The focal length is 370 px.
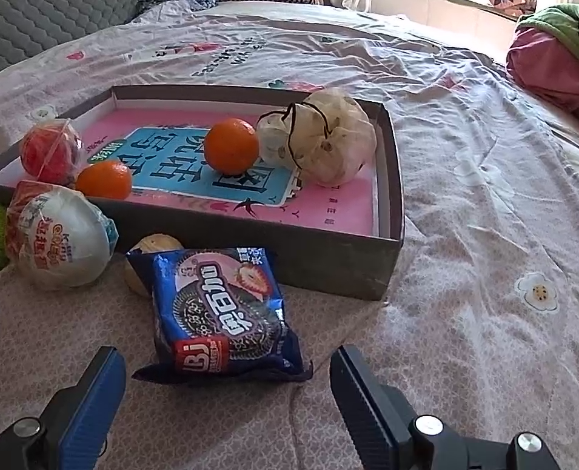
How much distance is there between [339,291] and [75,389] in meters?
0.14

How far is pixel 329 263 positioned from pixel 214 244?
5.8 cm

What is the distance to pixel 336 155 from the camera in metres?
0.26

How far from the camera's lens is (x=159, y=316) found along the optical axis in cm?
12.6

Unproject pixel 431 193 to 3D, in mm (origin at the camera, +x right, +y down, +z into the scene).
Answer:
(112, -33, 275)

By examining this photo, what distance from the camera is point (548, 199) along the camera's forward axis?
0.975ft

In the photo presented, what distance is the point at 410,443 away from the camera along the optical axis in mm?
69

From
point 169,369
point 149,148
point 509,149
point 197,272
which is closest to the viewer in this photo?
point 169,369

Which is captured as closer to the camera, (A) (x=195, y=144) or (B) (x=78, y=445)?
(B) (x=78, y=445)

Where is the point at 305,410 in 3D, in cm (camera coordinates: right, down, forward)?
(0.8, 6.9, 13.5)

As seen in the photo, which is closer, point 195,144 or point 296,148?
point 296,148

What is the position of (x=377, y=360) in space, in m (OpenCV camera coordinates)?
(0.040, 0.054, 0.155)

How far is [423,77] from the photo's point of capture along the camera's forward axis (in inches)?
22.15

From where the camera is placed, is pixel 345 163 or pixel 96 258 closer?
pixel 96 258

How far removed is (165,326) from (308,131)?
0.18 m

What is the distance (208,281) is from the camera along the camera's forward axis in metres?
0.14

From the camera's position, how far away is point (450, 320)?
0.561 ft

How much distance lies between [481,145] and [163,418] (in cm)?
40.1

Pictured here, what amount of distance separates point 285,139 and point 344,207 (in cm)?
6.6

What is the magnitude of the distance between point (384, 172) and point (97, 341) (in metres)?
0.22

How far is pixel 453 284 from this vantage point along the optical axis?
0.630 ft

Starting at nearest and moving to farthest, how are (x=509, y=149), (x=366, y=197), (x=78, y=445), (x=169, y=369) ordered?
(x=78, y=445) < (x=169, y=369) < (x=366, y=197) < (x=509, y=149)

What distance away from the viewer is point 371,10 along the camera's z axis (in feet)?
7.77
